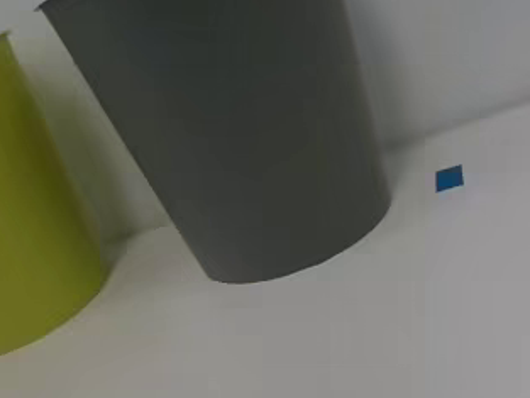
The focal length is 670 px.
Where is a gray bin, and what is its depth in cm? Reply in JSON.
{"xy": [232, 65], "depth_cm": 39.8}
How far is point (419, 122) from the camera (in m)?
0.580
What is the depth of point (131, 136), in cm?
45.8
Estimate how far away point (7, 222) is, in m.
0.531
